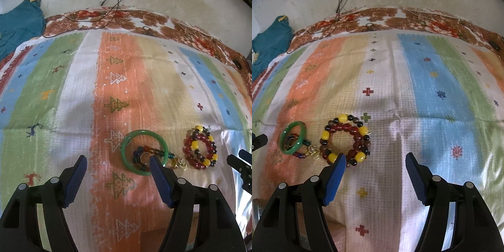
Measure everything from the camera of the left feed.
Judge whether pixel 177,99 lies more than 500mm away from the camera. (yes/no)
No
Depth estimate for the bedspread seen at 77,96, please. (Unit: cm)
20.3cm
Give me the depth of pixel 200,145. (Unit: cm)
19.9cm
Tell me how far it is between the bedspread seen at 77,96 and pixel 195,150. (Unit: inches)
9.2in
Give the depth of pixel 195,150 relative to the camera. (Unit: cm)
18.0cm
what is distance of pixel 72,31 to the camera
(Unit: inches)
13.7in
